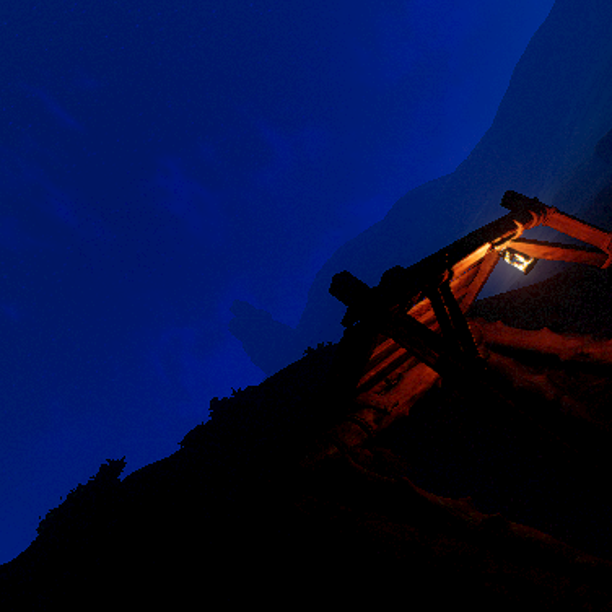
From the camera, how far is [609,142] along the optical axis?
49.5 metres

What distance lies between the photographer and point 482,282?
355 inches

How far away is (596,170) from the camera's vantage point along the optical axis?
56.6 metres

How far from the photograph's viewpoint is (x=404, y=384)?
7865mm

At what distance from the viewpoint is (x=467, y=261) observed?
6.52m

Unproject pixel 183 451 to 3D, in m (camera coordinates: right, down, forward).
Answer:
(-2.61, 3.12, 10.61)

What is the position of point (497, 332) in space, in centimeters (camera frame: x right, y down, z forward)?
(327, 53, 956)

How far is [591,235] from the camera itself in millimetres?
8416

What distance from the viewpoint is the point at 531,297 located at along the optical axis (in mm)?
12664

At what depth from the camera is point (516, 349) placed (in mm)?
9399

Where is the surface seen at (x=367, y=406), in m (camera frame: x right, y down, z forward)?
(0.81, 1.41, 7.24)

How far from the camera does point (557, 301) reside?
39.4ft
